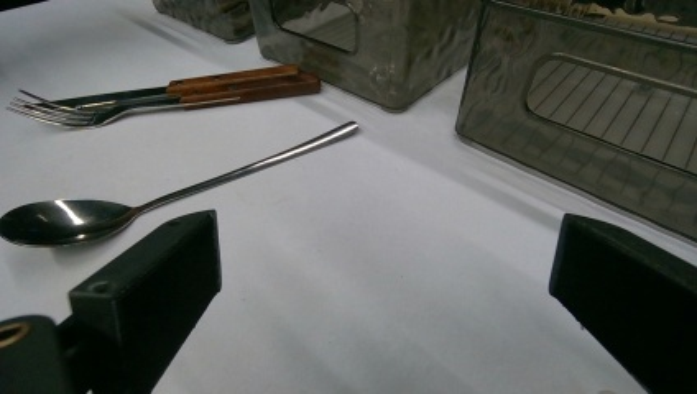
[request] From this vantage point, how far off is the surface at [163, 25]? Answer in cm.
[reply] 36.6 cm.
[request] Identify the one closer to the camera: the surface at [48, 82] or the surface at [375, 263].
[reply] The surface at [375, 263].
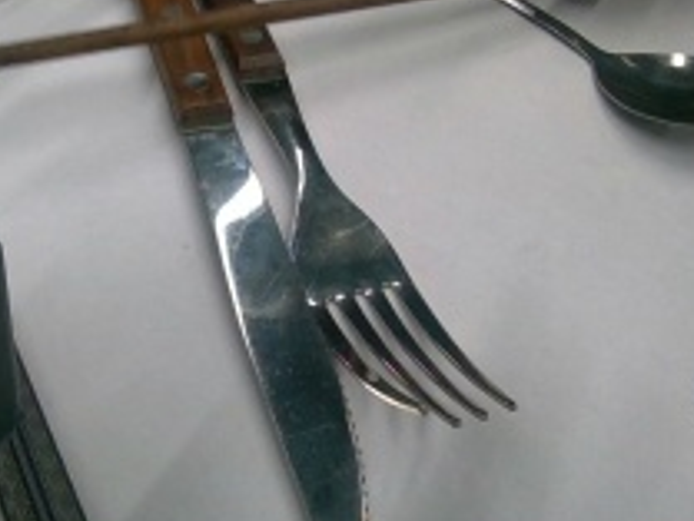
[request] From this vantage point, how far off is the surface at [320, 164]? Answer in cm.
[reply] 17.0 cm.
[request] Identify the one closer to the camera: the surface at [303, 177] or the surface at [64, 363].
[reply] The surface at [64, 363].
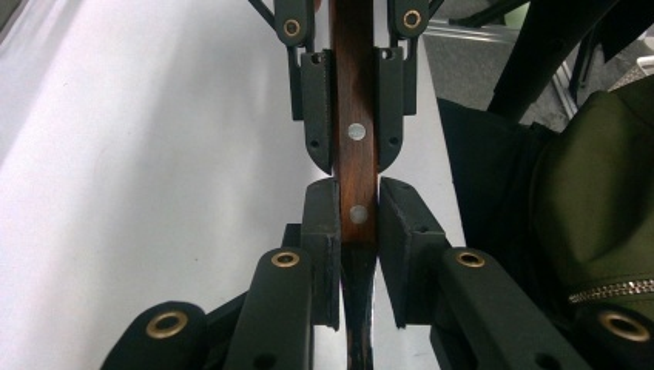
[request] From this vantage point, how far off is the surface at [187, 80]? Answer in cm.
[reply] 20.1 cm.
[request] Identify the one closer to the camera: the surface at [458, 313] or the surface at [270, 211].
[reply] The surface at [458, 313].
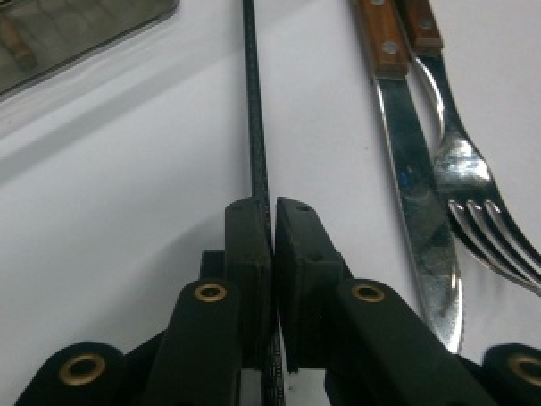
[request] From this vantage point, how far off is the surface at [208, 83]? Answer in cm.
[reply] 14.8 cm.
[request] Identify the one closer to the camera: the surface at [282, 81] or the surface at [75, 270].
[reply] The surface at [75, 270].
